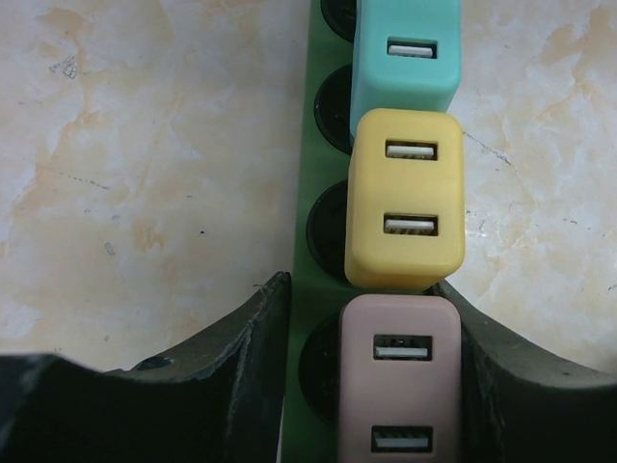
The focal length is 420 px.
[request] Calling sorted(objects, key=lambda o: o.y) on pixel coordinates with y pointing down, which is first, the teal plug seen at (408, 29) or the yellow plug seen at (405, 240)? Return JSON.
[reply] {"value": "the teal plug"}
[request] Where should a text box go to avoid covering the teal plug seen at (408, 29), right or left? Return JSON.
[reply] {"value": "left"}
[request] Would a gripper starting at the left edge of the image have less or more risk of hitting the yellow plug seen at (405, 240) than one at the right edge? Return JSON.
[reply] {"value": "less"}
